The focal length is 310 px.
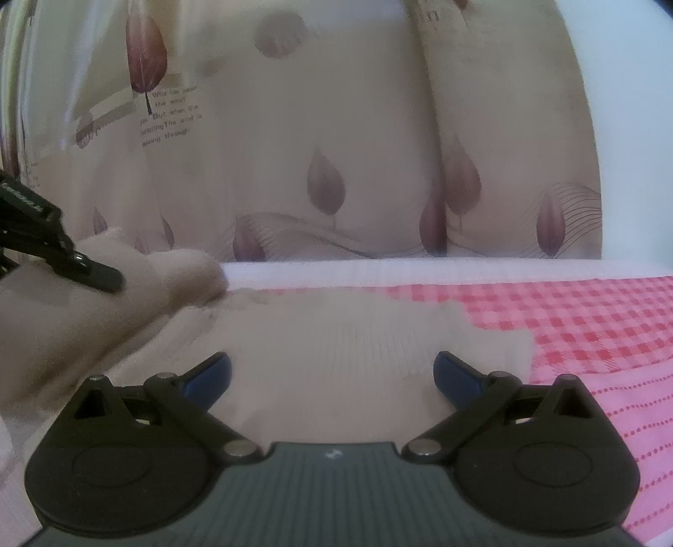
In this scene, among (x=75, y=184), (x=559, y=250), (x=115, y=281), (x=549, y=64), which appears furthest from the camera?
(x=75, y=184)

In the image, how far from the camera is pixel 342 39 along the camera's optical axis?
311mm

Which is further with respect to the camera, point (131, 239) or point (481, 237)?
point (131, 239)

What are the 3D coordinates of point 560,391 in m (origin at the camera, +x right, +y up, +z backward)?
(0.066, -0.032, -0.068)

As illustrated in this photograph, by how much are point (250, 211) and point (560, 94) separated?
1.508 feet

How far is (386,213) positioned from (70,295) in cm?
35.9

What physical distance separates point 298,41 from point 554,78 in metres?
0.332

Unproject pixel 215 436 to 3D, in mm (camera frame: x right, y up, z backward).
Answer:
(-25, -35, -60)

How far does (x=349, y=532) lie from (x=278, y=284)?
1.155 ft

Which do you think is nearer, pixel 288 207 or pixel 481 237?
pixel 481 237

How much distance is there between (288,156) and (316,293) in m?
0.202

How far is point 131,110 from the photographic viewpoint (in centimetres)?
41.1

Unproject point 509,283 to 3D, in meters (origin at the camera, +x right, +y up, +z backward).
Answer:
(0.195, -0.005, -0.303)

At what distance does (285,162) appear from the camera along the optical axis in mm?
402

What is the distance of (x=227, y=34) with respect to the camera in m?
0.329

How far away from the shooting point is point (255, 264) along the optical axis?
1.486 feet

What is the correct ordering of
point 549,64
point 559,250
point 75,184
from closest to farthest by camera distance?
point 549,64, point 559,250, point 75,184

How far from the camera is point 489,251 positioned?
36.1 centimetres

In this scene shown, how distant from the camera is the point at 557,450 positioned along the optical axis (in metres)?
0.046

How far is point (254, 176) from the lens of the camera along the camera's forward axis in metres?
0.419

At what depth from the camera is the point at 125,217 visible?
0.509 metres

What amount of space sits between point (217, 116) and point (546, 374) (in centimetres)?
48.5

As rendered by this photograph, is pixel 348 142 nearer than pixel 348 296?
No
